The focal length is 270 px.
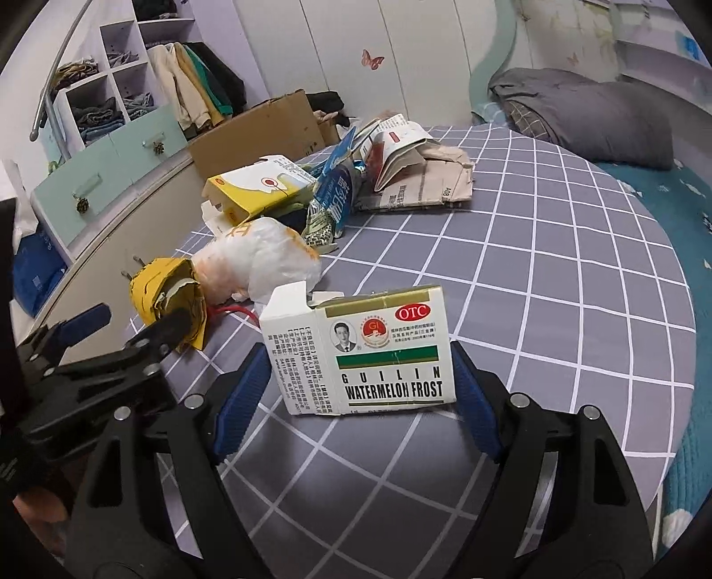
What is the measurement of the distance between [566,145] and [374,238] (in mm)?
963

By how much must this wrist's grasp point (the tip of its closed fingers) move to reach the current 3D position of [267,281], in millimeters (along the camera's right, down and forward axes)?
(-58, -32, 37)

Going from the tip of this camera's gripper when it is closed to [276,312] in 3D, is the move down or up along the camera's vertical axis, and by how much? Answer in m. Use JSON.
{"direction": "up", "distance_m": 0.021}

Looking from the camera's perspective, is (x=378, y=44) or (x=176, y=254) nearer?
(x=176, y=254)

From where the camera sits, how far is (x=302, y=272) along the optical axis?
0.536 ft

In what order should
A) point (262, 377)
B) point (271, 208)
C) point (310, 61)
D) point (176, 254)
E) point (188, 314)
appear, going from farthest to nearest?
point (310, 61)
point (176, 254)
point (271, 208)
point (188, 314)
point (262, 377)

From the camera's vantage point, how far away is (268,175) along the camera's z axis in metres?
0.214

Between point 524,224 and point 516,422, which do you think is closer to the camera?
point 516,422

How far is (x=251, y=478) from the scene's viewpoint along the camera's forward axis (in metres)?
0.096

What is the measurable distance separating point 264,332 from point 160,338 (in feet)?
0.189

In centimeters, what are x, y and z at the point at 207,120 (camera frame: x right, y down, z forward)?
(-67.6, -69.3, 95.5)

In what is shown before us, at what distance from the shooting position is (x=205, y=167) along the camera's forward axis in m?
0.916

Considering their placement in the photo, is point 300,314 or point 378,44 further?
point 378,44

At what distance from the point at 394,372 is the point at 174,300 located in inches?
5.55

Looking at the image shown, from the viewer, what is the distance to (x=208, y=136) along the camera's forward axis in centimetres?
82.0

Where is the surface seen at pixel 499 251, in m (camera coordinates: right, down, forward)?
(0.091, -0.015, 0.159)

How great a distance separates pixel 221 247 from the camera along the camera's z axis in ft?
0.555

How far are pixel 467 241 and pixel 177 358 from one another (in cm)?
22.9

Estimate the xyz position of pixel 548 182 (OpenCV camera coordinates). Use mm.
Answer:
(177, -85, 199)

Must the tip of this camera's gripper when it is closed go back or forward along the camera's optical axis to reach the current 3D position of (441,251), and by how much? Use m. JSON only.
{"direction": "forward", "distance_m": 0.046}

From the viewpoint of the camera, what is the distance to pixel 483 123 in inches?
46.36

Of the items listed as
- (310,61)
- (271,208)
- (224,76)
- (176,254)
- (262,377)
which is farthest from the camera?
(310,61)

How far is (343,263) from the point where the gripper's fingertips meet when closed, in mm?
80

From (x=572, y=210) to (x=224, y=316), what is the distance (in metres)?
0.282

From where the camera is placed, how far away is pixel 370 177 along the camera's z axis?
242 mm

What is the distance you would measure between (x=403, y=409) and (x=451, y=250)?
4.24 inches

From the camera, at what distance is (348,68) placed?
1.172 m
